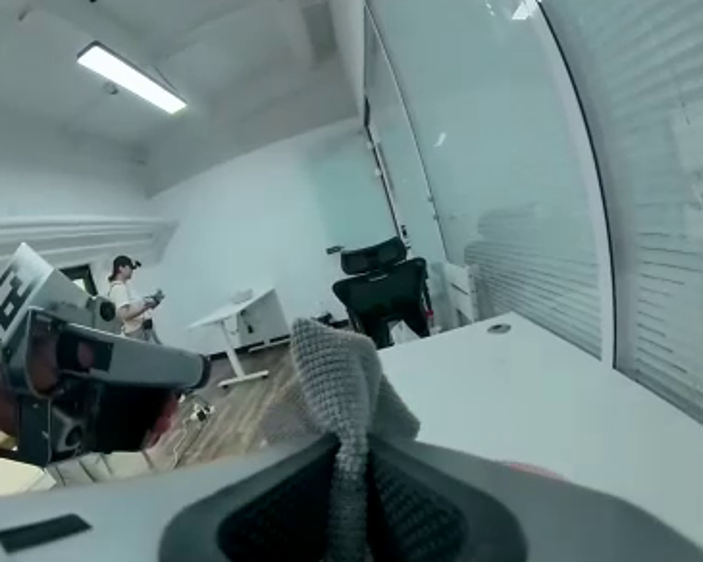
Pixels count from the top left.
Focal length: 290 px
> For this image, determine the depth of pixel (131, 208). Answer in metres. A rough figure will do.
3.23 metres.
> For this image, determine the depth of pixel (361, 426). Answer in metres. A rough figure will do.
0.10 metres.
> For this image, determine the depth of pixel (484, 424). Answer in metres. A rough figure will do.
0.43 metres.
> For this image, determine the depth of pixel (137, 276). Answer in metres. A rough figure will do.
3.32 metres.
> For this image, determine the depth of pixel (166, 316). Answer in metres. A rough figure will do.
3.72 metres.
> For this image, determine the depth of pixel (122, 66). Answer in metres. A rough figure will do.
1.50 metres.
